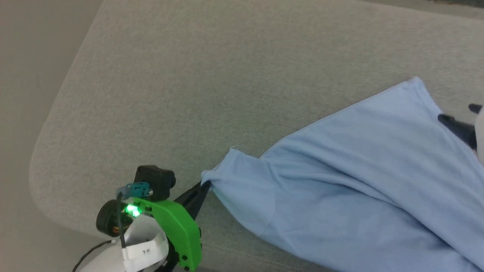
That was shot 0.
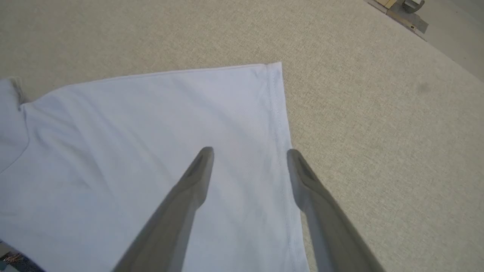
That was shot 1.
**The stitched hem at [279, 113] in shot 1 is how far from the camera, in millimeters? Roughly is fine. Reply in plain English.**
Somewhere near 212 millimetres.

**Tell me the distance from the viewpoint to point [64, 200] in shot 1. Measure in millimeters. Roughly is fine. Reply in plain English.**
Looks like 207 millimetres.

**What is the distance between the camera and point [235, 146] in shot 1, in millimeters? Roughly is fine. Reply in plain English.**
207 millimetres.

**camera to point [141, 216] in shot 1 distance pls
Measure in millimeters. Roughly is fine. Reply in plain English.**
About 202 millimetres.

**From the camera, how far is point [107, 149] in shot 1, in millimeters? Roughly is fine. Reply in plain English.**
I'd say 205 millimetres.

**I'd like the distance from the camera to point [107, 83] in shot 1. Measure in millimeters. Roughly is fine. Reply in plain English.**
I'd estimate 209 millimetres.

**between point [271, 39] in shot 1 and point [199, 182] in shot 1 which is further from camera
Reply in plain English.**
Looks like point [271, 39] in shot 1.

